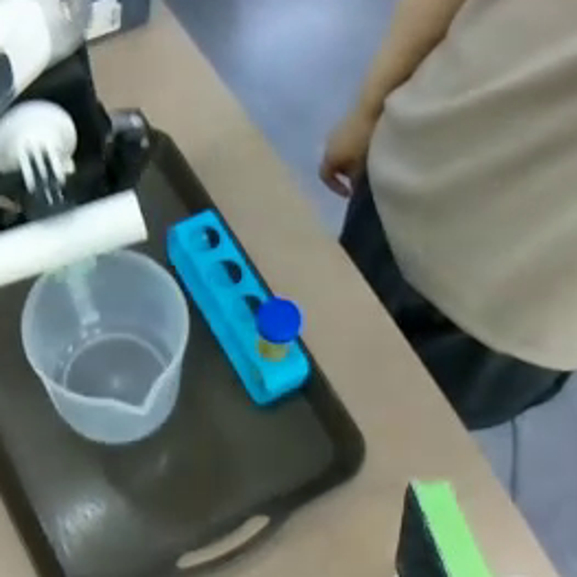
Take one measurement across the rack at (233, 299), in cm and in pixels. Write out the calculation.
Real size ~ 17.2 cm
Edge pixels: (186, 220), (287, 390)
Apparent size = sqrt((287 - 186)**2 + (390 - 220)**2) = 198 px
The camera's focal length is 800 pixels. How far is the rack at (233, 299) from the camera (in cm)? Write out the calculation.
Distance = focal length * real size / apparent size = 800 * 17.2 / 198 = 69.5 cm
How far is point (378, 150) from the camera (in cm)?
79.7
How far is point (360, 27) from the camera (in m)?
2.110
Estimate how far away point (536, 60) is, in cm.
53.7
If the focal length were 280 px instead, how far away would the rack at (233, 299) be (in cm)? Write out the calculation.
Distance = focal length * real size / apparent size = 280 * 17.2 / 198 = 24.3 cm
